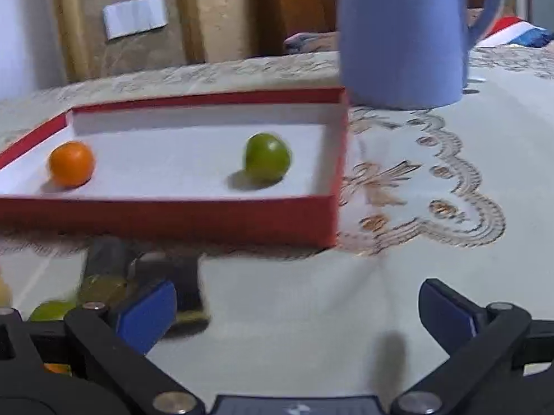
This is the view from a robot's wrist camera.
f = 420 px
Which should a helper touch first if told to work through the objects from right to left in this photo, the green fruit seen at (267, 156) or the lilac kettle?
The lilac kettle.
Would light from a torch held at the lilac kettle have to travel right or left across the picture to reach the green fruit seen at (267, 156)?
Left.
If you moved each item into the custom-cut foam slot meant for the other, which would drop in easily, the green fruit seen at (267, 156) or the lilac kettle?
The green fruit.
